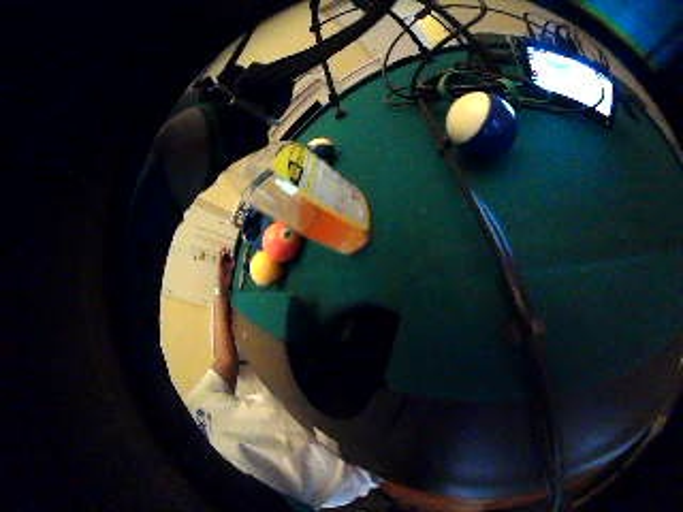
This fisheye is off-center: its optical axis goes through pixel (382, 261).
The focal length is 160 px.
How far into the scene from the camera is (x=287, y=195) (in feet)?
0.285

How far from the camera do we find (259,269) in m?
0.199
